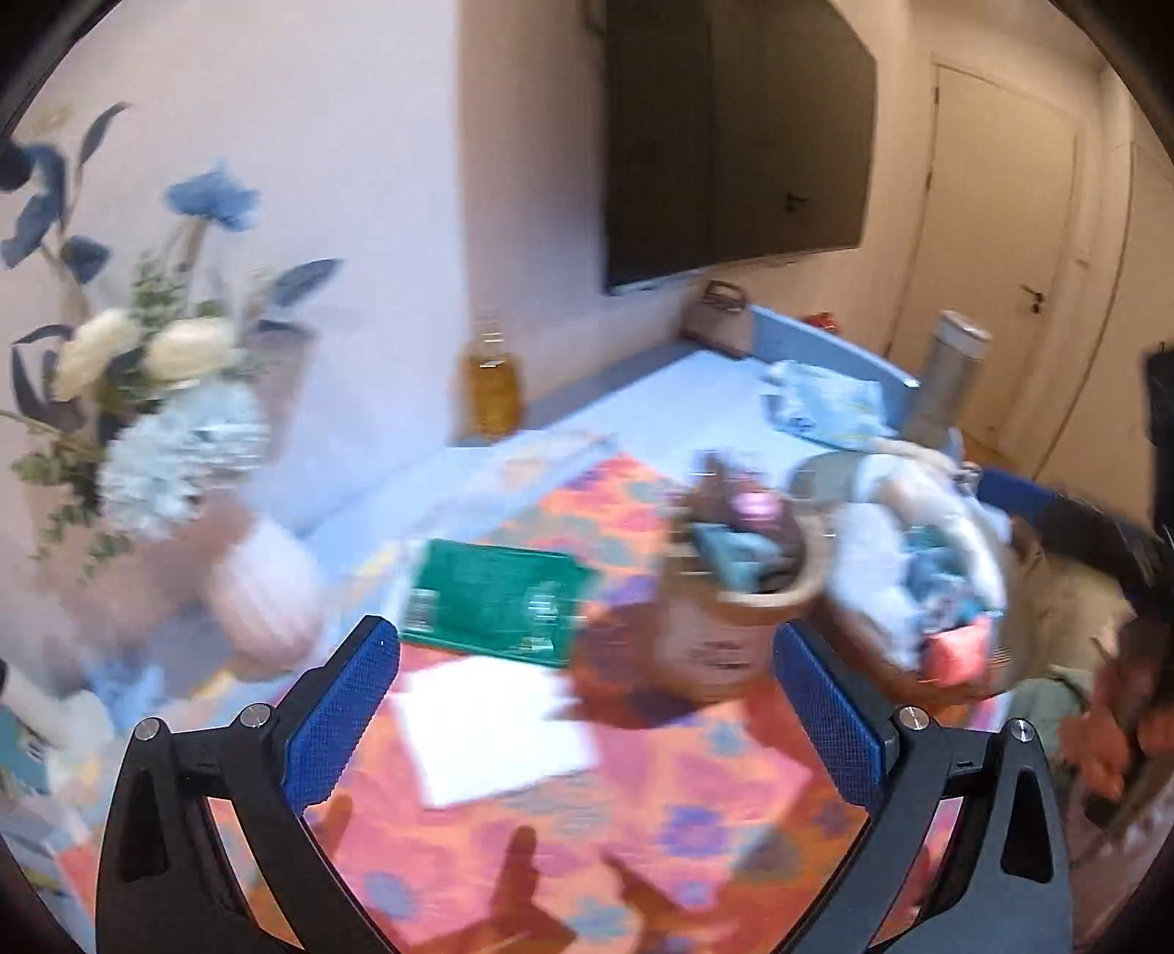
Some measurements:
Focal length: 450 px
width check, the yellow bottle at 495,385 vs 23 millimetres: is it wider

Yes

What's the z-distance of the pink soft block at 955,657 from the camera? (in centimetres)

19.8 centimetres

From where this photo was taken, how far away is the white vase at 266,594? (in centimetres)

22.7 centimetres

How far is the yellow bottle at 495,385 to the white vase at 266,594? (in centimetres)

29.6 centimetres

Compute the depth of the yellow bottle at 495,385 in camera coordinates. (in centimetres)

44.2 centimetres

